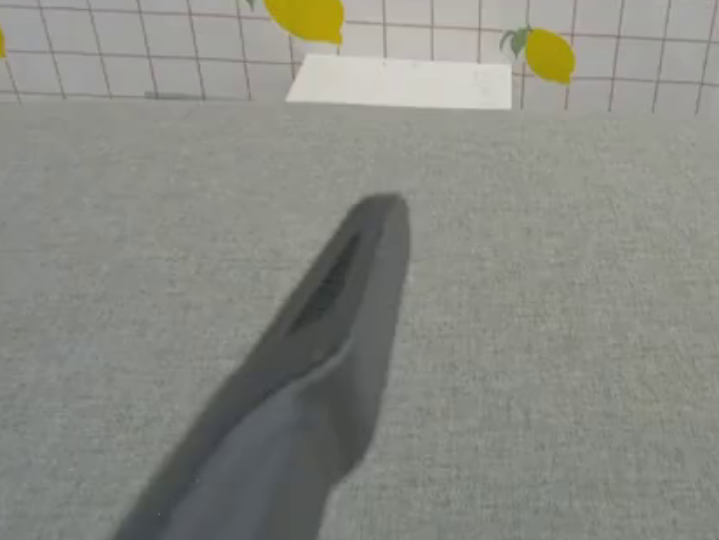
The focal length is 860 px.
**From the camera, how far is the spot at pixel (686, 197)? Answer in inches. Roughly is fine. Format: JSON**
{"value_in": 12}

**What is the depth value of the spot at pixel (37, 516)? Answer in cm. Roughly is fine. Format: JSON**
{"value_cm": 23}

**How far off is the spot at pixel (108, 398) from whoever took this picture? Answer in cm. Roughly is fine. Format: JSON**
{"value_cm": 26}

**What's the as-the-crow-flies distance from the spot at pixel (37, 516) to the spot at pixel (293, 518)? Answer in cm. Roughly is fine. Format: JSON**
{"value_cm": 17}

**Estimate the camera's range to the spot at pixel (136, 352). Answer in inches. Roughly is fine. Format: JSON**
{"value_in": 11}

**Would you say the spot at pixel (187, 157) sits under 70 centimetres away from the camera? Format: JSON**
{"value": true}

